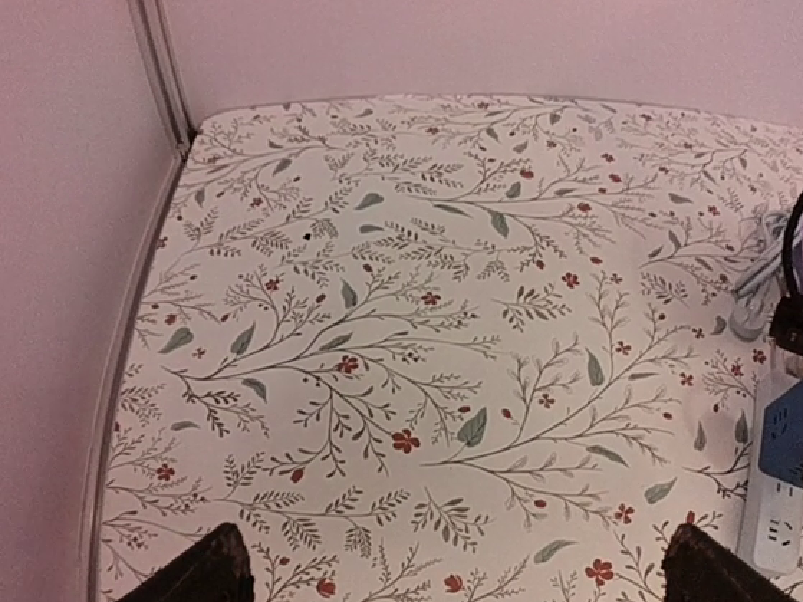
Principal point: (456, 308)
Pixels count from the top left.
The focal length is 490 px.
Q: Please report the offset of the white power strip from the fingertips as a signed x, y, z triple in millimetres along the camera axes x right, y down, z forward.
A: (233, 95, 194)
